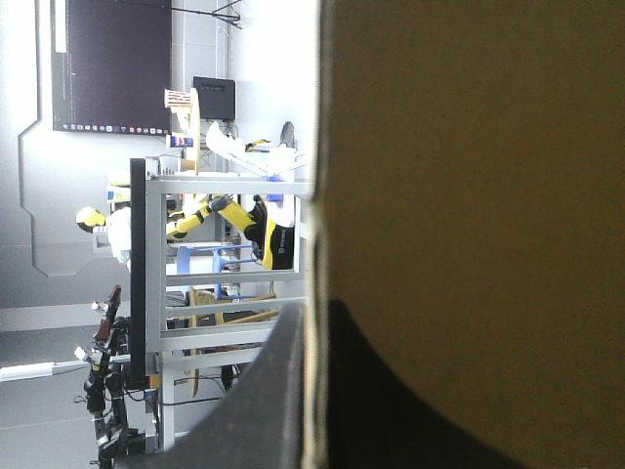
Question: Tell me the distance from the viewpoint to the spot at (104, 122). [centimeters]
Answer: The camera is 479.8 cm from the spot at (104, 122).

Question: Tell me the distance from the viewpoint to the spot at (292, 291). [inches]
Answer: The depth is 129.2 in.

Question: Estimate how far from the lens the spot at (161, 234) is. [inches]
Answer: Somewhere near 64.8 in.

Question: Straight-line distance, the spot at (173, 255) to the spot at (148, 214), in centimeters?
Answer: Estimated: 325.1 cm.

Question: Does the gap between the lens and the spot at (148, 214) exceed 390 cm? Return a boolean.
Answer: false

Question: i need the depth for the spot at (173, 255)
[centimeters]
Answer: It's 473.7 cm away.

